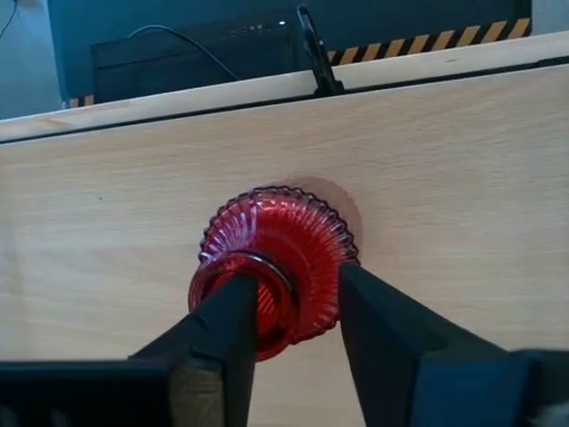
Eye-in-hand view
Q: Of the two, point 369,403 and point 537,126, which is closest to the camera?
A: Point 369,403
Q: 30 cm — is point 193,170 closer than that to the camera? Reply YES or NO.
A: YES
Q: Identify whichever of point 309,312 and point 249,365 lies farther from the camera.
A: Point 309,312
Q: How much further away from here is point 328,240 than point 391,320? Round it.
A: 5 cm
Q: Find the distance between point 249,365 and point 369,403. Round it.
A: 3 cm
Q: Measure the straight-line distance from point 391,320 to point 193,170. Round it.
A: 17 cm
Q: what is distance between point 537,126 and point 328,240
Round it.
A: 13 cm
